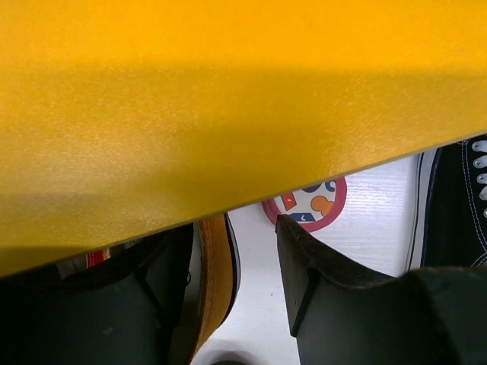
- what depth is the black canvas sneaker at <453, 239> at
(Unit: centimetres) Round it. Write numbers in words.
- Twenty-seven centimetres.
- is the black canvas sneaker at <453, 239> more right than the gripper fingers
Reply YES or NO.
- YES.
